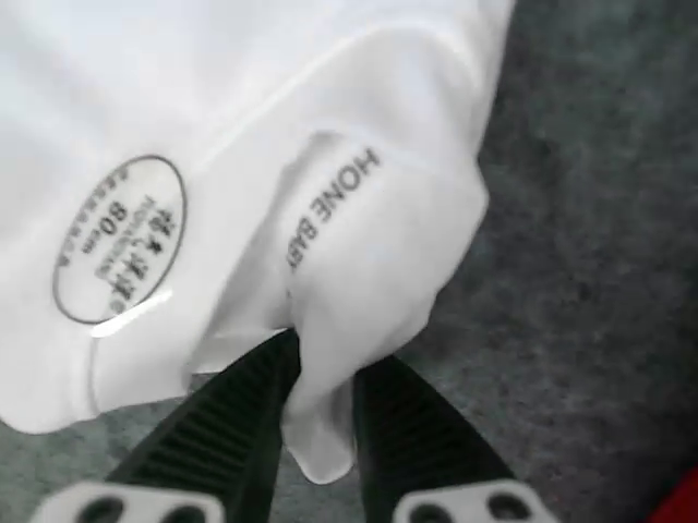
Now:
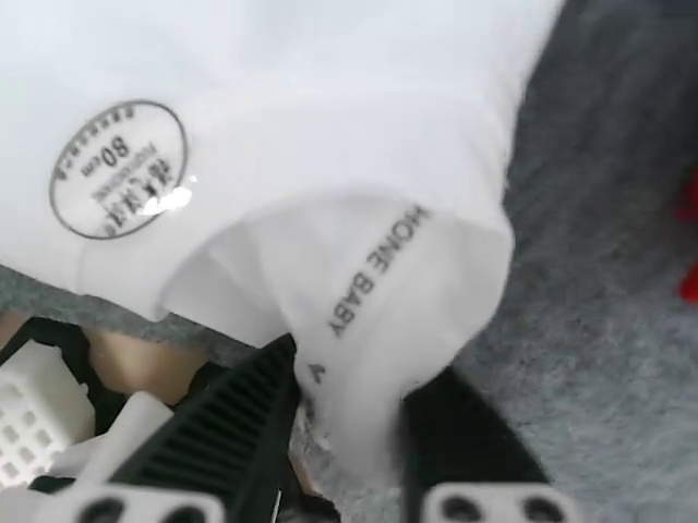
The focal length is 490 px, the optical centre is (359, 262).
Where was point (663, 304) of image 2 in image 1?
out of view
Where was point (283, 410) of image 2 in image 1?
on the gripper
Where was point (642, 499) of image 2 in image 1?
out of view
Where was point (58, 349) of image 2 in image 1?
out of view
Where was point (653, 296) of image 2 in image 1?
out of view
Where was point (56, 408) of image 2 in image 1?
out of view
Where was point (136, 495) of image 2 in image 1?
on the gripper
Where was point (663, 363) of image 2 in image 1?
out of view
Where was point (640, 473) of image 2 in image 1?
out of view
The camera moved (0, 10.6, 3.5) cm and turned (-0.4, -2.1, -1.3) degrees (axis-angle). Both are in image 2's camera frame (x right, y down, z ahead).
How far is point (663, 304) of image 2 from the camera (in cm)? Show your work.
Match in image 1: out of view, so can't triangulate
Depth ≈ 13.1 cm
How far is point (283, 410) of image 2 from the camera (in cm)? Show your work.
Match in image 1: it moves with the camera, so can't triangulate
Depth ≈ 10.3 cm
